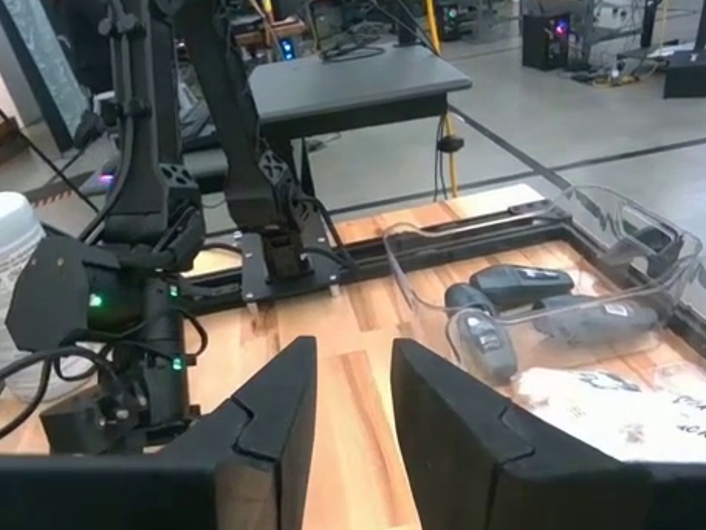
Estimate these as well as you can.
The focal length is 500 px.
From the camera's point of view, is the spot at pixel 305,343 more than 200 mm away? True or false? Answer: False
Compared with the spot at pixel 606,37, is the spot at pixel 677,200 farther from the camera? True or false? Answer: False
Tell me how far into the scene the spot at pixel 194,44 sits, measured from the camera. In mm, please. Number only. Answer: 448
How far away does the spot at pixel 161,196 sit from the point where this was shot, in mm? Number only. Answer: 376
